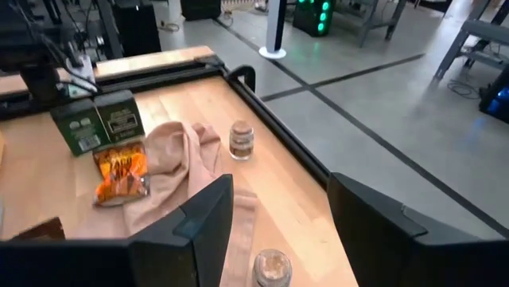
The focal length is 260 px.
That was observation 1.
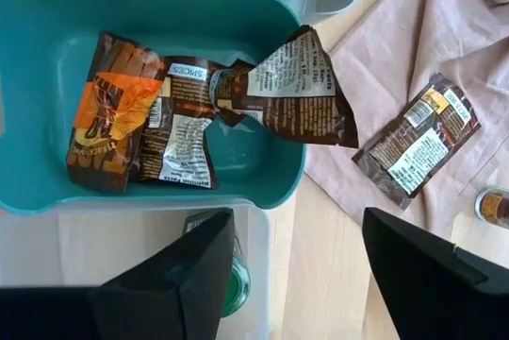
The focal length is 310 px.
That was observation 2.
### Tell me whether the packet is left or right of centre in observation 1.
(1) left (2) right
1

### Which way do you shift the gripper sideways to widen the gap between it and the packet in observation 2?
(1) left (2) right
1

